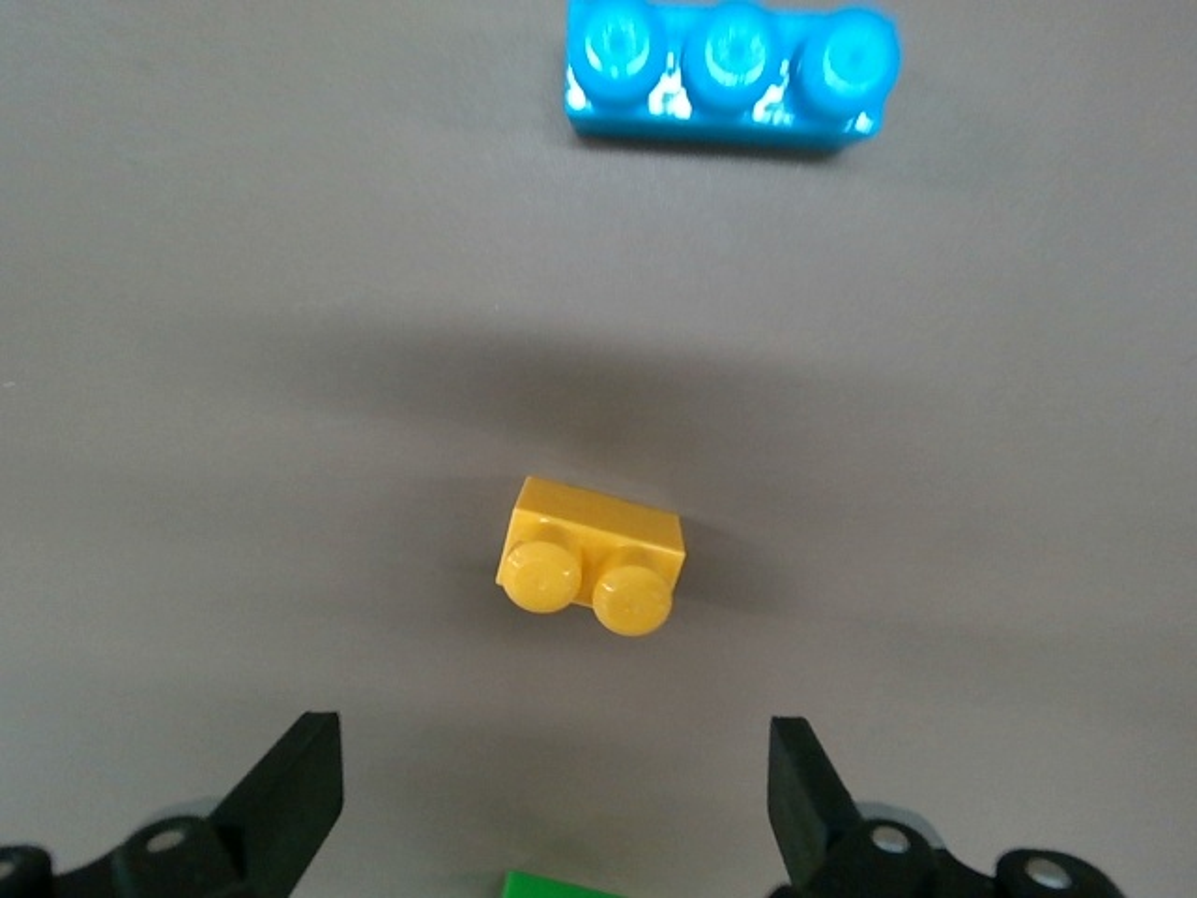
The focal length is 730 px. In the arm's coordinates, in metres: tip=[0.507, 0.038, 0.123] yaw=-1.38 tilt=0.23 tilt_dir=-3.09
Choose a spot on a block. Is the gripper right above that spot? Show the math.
Block: pixel (605, 552)
Spot straight below the gripper: (581, 562)
Gap right in the image ≈ 0.008 m
Gap up in the image ≈ -0.002 m
Image right, in the arm's axes = (cos(yaw), sin(yaw)) = (cos(-1.38), sin(-1.38)) = (0.190, -0.982)
Image up, in the arm's axes = (-sin(yaw), cos(yaw)) = (0.982, 0.190)
Move = gap right × image right + gap up × image up = 0.008 × (0.190, -0.982) + (-0.002) × (0.982, 0.190) = (0.000, -0.008) m
New position = tip + move = (0.507, 0.038) + (0.000, -0.008) = (0.507, 0.030) m
Length of the move = √(0.000² + (-0.008)²) = 0.008 m
Lined up (within 0.02 m)? 0.008 < 0.02, so yes
